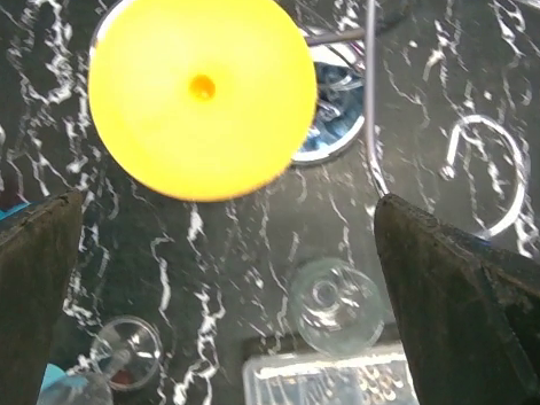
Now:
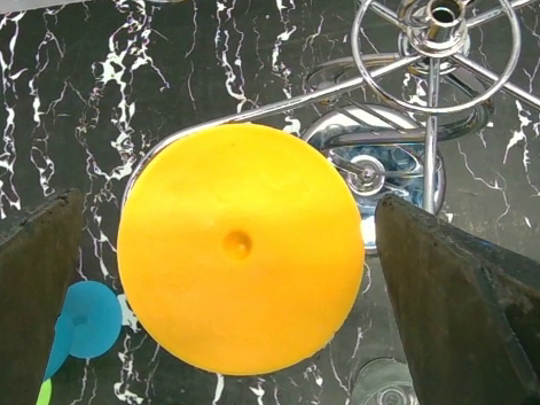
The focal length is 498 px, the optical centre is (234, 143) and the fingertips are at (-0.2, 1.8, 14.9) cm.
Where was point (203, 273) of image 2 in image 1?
[172, 113]
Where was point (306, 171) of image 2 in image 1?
[266, 19]
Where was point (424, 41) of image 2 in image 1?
out of view
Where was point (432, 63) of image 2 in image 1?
out of view
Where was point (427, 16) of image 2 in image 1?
out of view
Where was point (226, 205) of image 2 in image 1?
[191, 52]
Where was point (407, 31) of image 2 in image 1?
out of view
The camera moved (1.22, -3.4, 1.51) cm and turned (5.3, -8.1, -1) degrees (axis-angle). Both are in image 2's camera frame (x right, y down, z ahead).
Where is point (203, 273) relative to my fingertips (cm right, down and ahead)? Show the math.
Match in image 1: (172, 113)
Lens distortion: small
Without the rotation = (172, 113) rotated by (-5.3, 8.1, 1) degrees = (243, 159)
Parallax in y = 159 - 273 = -114 px
Pixels from centre = 159 - 143 = 16 px
Depth = (focal length × move down - pixels from centre × move ahead) / parallax = (498 × (-3.4) - 16 × 1.51) / (-114) = (-1693.2 - 24.16) / (-114) = -1717.36 / (-114) = 15.1 cm
Right of the camera = (x - centre x) × depth / focal length = (203 - 234) × 15.1 / 498 = -0.9 cm
Down from the camera = (y - centre y) × depth / focal length = (273 - 143) × 15.1 / 498 = 3.9 cm
From the fingertips = (right, down, depth) - fingertips = (-0.9, 3.9, 15.1) - (-0.2, 1.8, 14.9) = (-0.7, 2.1, 0.2) cm
Between the fingers? maybe
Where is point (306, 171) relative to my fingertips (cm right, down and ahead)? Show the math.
Match in image 1: (266, 19)
Lens distortion: small
Without the rotation = (266, 19) rotated by (-5.3, 8.1, 1) degrees = (338, 66)
Parallax in y = 66 - 171 = -105 px
Pixels from centre = 66 - 143 = -77 px
Depth = (focal length × move down - pixels from centre × move ahead) / parallax = (498 × (-3.4) - (-77) × 1.51) / (-105) = (-1693.2 - (-116.27)) / (-105) = -1576.93 / (-105) = 15.0 cm
Right of the camera = (x - centre x) × depth / focal length = (306 - 234) × 15.0 / 498 = 2.2 cm
Down from the camera = (y - centre y) × depth / focal length = (171 - 143) × 15.0 / 498 = 0.8 cm
From the fingertips = (right, down, depth) - fingertips = (2.2, 0.8, 15.0) - (-0.2, 1.8, 14.9) = (2.4, -1.0, 0.1) cm
Between the fingers? maybe
